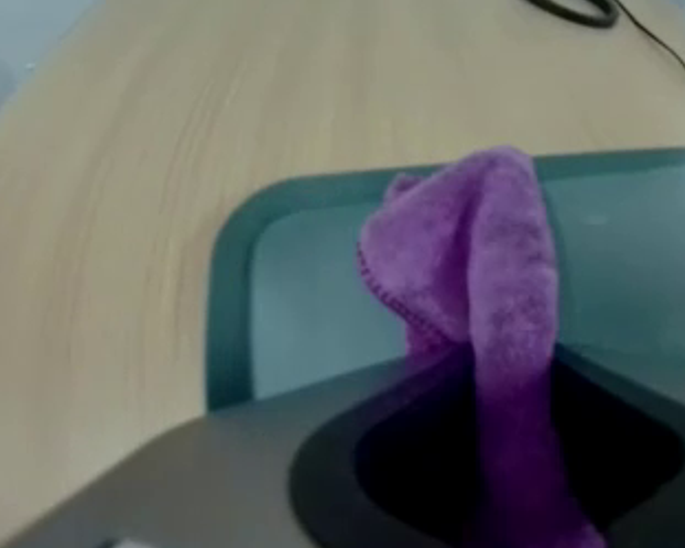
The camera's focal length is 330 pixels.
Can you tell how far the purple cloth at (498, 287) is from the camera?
9.8 centimetres.
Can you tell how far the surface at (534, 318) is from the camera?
9.4 centimetres.
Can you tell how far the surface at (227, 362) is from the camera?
12.8 centimetres.
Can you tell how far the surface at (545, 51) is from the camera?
18.9 centimetres.
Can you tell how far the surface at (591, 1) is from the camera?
22.7 centimetres.
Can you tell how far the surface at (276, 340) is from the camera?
13.4 centimetres.
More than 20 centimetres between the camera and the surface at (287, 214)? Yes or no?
No.
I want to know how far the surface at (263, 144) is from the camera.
16.9 centimetres.
